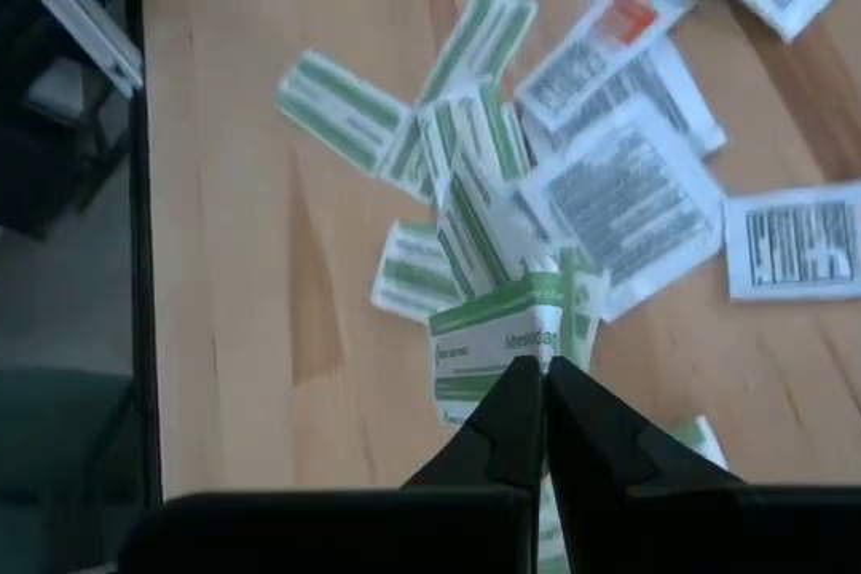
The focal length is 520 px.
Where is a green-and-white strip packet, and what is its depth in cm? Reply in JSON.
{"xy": [337, 106], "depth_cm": 24.6}
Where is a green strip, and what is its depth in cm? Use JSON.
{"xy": [298, 110], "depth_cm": 26.0}
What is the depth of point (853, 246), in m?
0.134
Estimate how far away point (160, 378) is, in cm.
27.6
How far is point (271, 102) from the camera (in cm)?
27.3
